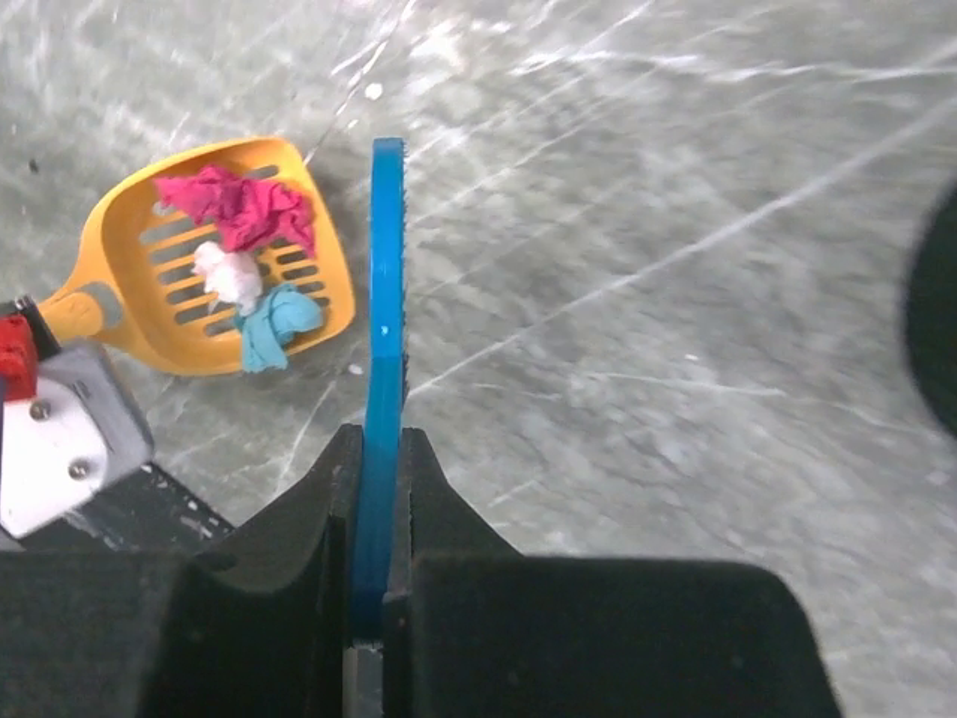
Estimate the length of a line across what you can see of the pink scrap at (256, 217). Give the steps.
Actual size ≈ 7.4 cm
Opposite edges: (158, 192), (313, 232)
Size in the image = √((313 − 158)² + (232 − 192)²) = 160 px
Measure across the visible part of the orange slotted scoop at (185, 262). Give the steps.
Actual size ≈ 10.3 cm
Opposite edges: (155, 163), (220, 373)
Size in the image = √((220 − 155)² + (373 − 163)²) = 220 px
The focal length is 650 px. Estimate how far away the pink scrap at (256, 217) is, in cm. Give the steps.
Depth = focal length × actual size ÷ size in the image = 650 × 7.4 ÷ 160 = 30.1 cm
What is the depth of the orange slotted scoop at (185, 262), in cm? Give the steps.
Depth = focal length × actual size ÷ size in the image = 650 × 10.3 ÷ 220 = 30.4 cm
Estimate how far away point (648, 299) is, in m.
0.314
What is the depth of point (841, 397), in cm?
30.7
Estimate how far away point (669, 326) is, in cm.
31.5
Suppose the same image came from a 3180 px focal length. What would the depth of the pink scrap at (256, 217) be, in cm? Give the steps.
Depth = focal length × actual size ÷ size in the image = 3180 × 7.4 ÷ 160 = 147.1 cm
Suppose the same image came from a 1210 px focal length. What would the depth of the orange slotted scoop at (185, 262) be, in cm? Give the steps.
Depth = focal length × actual size ÷ size in the image = 1210 × 10.3 ÷ 220 = 56.6 cm
